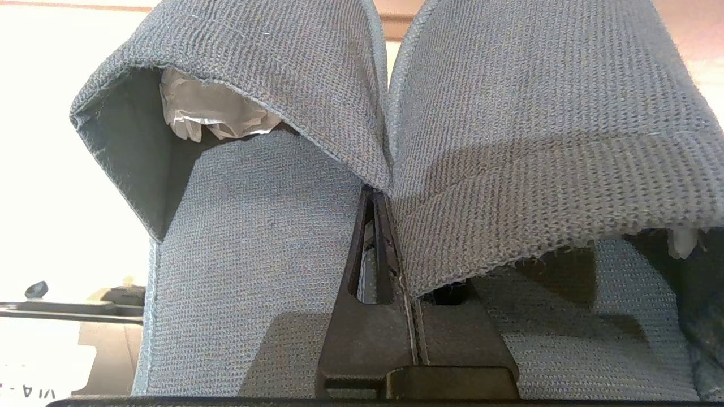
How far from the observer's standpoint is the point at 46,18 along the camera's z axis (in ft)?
2.01

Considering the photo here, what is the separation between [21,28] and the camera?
0.61 m

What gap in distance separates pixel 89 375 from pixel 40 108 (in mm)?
511

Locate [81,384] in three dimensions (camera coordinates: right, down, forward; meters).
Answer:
(-0.271, 0.172, 0.358)

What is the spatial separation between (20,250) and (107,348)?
1.361 ft

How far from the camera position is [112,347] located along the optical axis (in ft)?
1.17

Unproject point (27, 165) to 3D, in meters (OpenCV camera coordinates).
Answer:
(-0.561, -0.071, 0.621)

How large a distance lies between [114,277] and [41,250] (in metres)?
0.13

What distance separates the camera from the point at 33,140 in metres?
0.62

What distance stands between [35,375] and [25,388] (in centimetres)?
1.5

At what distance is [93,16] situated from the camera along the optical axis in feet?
1.98

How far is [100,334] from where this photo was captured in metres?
0.36

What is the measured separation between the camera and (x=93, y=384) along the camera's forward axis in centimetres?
35.7

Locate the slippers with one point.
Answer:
(509, 142)

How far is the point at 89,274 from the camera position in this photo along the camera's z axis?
61.1 cm
